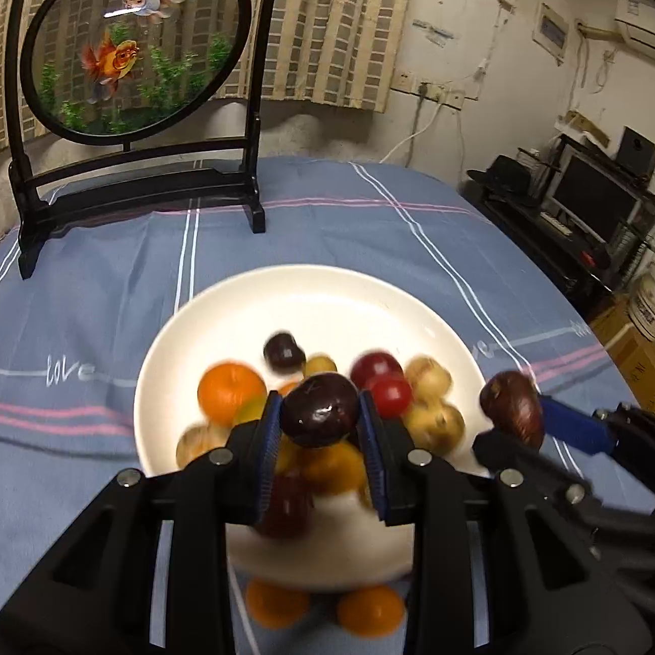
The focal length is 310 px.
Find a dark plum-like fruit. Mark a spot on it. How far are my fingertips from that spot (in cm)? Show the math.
Where the fingertips would meet: pixel (317, 400), depth ~ 13.1 cm
Dark plum-like fruit: pixel (319, 412), depth ~ 10.4 cm
Ahead = object depth - fingertip depth = 10.4 - 13.1 = -2.7 cm
Right of the fingertips ~ 0.1 cm
Down from the fingertips ~ -0.2 cm
Total distance = sqrt(ahead**2 + right**2 + down**2) = sqrt((-2.7)**2 + 0.1**2 + (-0.2)**2) = 2.7 cm
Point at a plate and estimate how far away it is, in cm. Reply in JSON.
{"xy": [339, 312], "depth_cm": 27.9}
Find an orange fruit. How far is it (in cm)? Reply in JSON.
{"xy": [227, 385], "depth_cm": 17.7}
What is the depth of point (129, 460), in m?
0.160
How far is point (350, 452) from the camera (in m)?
0.165
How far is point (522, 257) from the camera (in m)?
0.442
